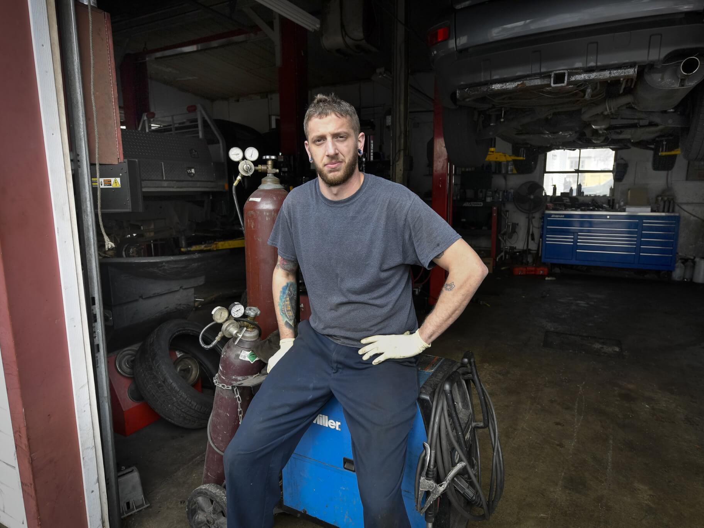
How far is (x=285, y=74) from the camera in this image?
4766 mm

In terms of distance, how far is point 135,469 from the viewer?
6.02 ft

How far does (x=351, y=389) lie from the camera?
1309 millimetres

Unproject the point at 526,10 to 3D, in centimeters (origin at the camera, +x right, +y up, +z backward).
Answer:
(84, 122, -206)

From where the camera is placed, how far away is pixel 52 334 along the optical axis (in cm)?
143

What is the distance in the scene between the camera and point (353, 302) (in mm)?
1418

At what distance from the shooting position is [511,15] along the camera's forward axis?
2.10m

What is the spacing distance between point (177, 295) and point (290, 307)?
1.54 metres

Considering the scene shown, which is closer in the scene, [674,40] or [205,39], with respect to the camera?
[674,40]

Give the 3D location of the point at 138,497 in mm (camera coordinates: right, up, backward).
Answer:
(-866, -948, -1793)

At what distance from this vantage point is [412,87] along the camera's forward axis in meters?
6.49

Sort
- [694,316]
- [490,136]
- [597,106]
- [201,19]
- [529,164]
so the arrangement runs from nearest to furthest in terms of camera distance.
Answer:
[597,106] < [490,136] < [694,316] < [201,19] < [529,164]

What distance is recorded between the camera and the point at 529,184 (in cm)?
673

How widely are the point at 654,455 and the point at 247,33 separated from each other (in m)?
6.33

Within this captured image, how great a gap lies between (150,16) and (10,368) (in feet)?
17.9

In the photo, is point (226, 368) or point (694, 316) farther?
point (694, 316)

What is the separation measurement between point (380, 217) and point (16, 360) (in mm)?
1192

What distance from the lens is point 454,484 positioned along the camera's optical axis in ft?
4.05

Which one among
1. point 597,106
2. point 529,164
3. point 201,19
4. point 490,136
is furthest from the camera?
point 529,164

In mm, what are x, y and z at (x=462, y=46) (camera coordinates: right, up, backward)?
(593, 1161, -2304)

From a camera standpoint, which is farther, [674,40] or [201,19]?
[201,19]

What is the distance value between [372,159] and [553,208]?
3.04m

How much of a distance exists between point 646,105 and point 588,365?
68.9 inches
